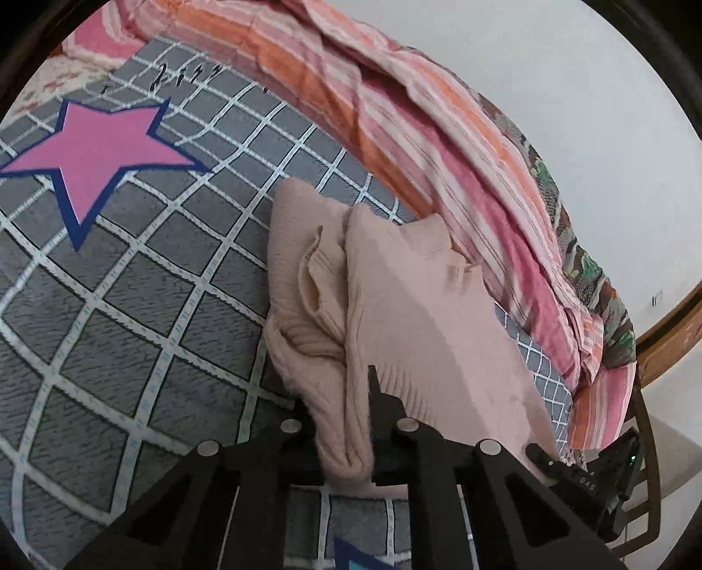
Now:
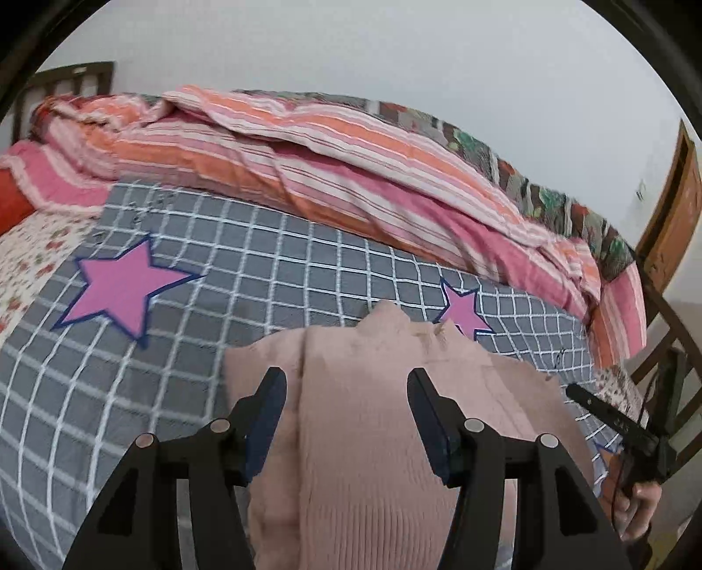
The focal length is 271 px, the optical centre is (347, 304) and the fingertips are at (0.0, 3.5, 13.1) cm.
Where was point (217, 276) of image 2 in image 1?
[232, 181]
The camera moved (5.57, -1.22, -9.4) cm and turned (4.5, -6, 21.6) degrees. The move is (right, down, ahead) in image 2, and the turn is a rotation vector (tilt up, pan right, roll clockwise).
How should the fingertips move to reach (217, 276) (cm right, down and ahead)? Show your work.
In image 1: (232, 181)
Lens distortion: too large to triangulate
Estimated depth ≈ 29.3 cm
Right of the camera ≈ -15.3 cm
Down from the camera ≈ -3.4 cm
From the fingertips = (right, down, depth) − fingertips = (-15.3, -3.4, 29.3) − (0.0, 3.5, 13.1) = (-15.3, -6.9, 16.2) cm
Between the fingers? no
